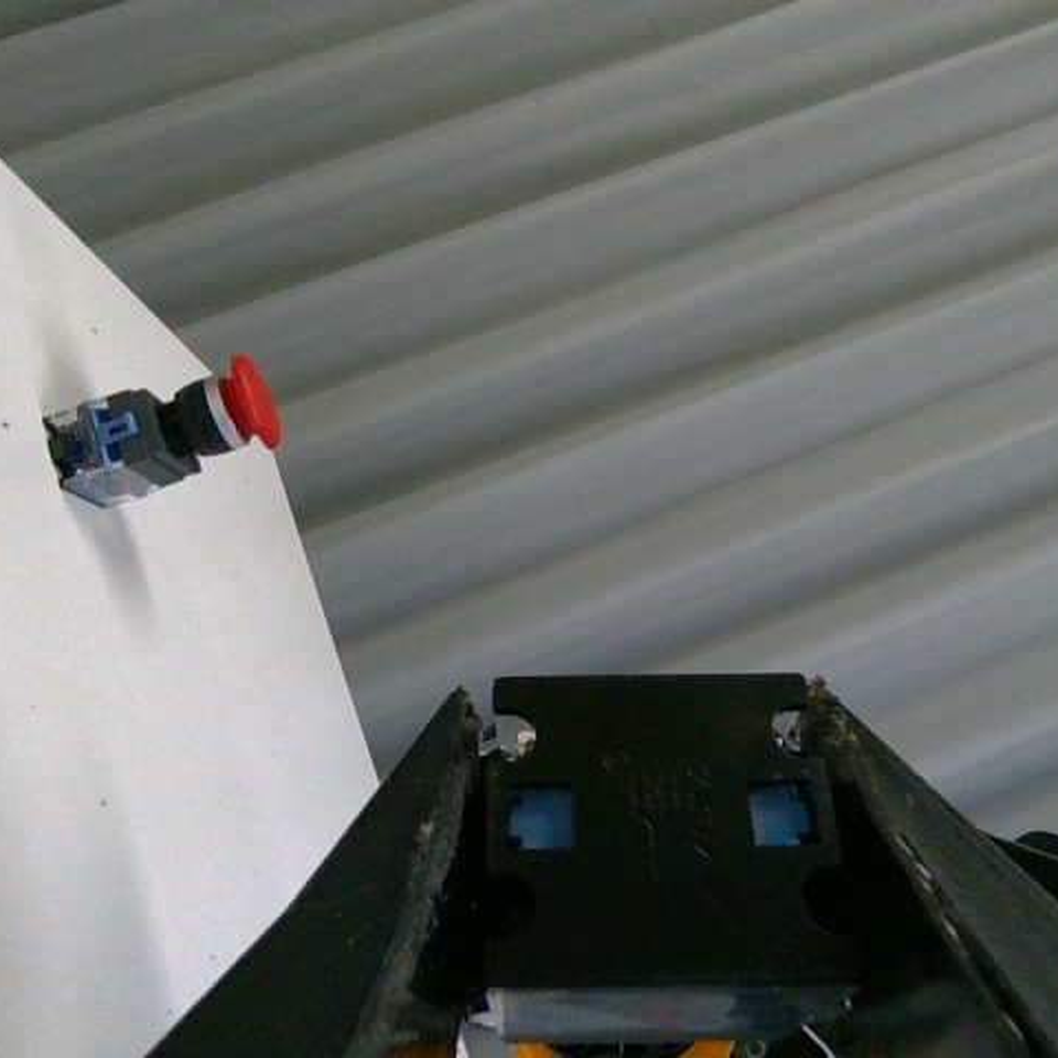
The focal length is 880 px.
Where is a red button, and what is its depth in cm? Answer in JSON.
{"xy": [247, 395], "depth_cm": 32.8}
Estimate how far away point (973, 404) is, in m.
0.986
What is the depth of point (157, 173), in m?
0.970
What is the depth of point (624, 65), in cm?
100.3
